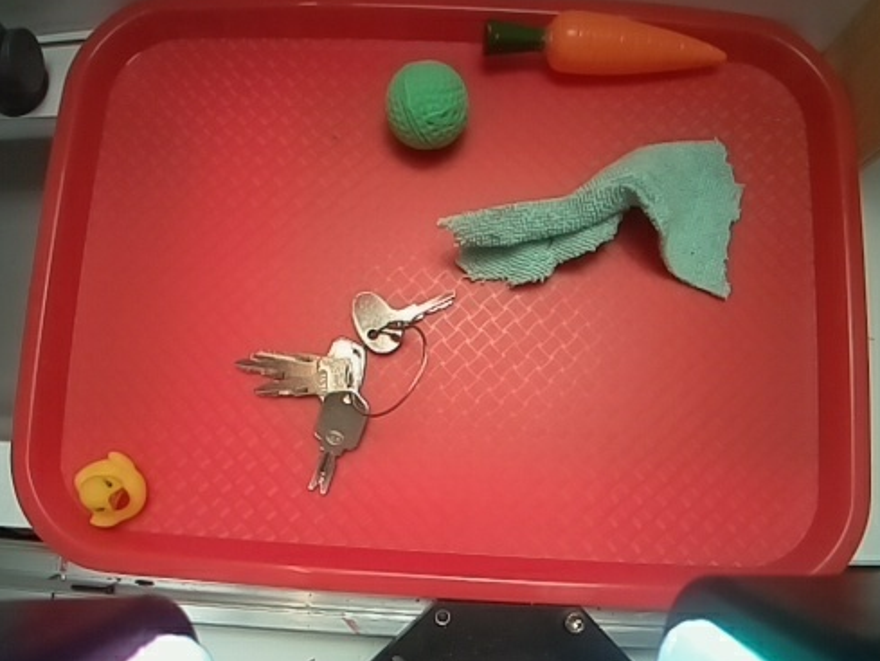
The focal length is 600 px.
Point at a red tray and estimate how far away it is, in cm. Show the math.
Pixel: (646, 499)
Endpoints: (35, 274), (864, 317)
Size in the image = √((864 - 35)² + (317 - 274)²) = 830 px
Actual size ≈ 42.6 cm
Distance from the camera = focal length × actual size / size in the image = 600 × 42.6 / 830 = 30.8 cm
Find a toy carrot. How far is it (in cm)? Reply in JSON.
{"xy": [609, 44], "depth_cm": 29.9}
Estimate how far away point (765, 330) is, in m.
0.30
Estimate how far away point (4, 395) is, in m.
0.32
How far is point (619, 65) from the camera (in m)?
0.31
